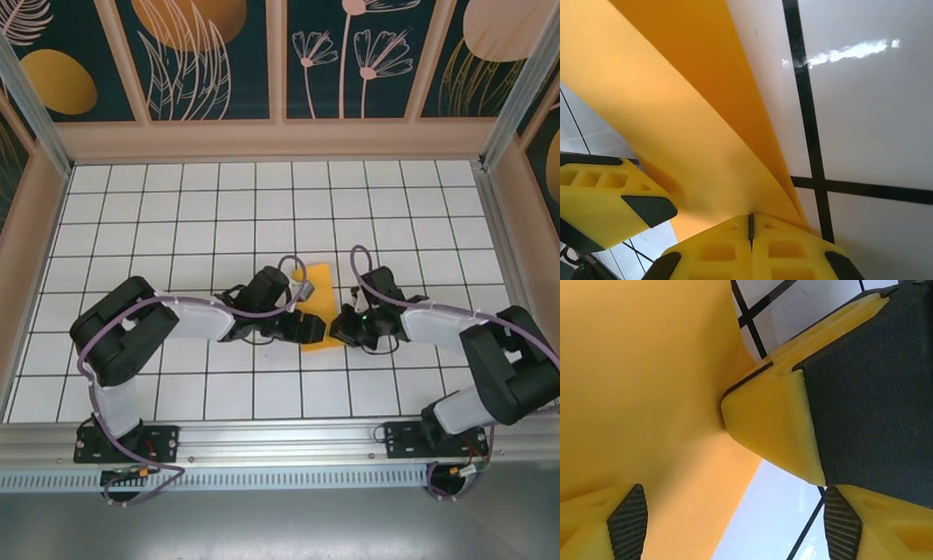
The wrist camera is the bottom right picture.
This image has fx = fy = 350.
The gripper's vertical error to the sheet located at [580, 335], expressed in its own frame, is 0.041 m up.
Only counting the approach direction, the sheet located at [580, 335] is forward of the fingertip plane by 0.016 m.
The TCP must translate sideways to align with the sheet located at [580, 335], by 0.040 m left.
